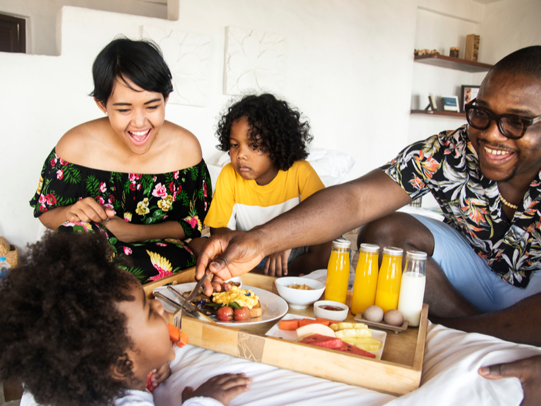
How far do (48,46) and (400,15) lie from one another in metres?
3.59

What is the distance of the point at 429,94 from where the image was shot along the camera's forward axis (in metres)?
5.23

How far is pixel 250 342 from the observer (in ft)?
3.54

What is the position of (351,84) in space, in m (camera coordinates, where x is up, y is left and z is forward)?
(1.23, -0.83, 4.35)

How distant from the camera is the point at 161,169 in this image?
2203mm

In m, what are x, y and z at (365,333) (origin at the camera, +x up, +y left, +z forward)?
(-0.36, -0.26, 1.14)

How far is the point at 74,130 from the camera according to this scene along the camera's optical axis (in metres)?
2.09

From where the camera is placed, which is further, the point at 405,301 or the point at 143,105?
the point at 143,105

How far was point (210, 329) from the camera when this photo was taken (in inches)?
44.8

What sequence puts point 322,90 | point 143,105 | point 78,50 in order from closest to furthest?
point 143,105 < point 78,50 < point 322,90

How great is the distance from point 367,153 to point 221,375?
155 inches

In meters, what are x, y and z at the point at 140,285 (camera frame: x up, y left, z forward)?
(-0.22, 0.34, 1.06)

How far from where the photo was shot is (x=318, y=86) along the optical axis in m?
4.11

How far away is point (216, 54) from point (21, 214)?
195 cm

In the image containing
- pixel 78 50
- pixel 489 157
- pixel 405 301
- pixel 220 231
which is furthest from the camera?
pixel 78 50

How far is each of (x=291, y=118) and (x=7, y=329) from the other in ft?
6.82

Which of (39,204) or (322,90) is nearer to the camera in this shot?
(39,204)

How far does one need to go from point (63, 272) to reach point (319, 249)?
4.89 feet

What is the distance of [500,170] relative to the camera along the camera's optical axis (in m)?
1.57

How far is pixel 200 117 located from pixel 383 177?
6.58ft

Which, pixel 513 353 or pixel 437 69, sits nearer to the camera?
pixel 513 353

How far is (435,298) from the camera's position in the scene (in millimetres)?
1644

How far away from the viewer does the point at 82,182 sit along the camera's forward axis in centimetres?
205
